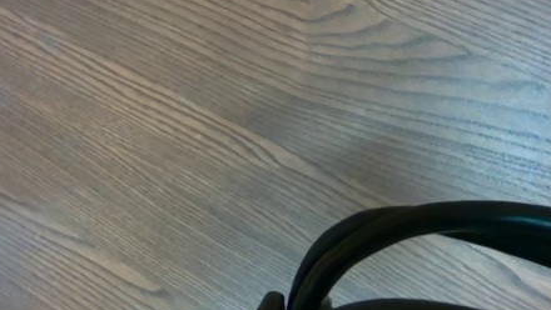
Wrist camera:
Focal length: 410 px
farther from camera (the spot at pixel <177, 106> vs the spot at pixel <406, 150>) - the spot at pixel <177, 106>
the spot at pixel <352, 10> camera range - 0.310 m
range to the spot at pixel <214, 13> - 0.345 m
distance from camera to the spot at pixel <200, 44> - 0.349 m
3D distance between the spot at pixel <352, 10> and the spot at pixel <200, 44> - 0.128 m
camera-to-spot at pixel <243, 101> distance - 0.338 m
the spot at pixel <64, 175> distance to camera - 0.395 m
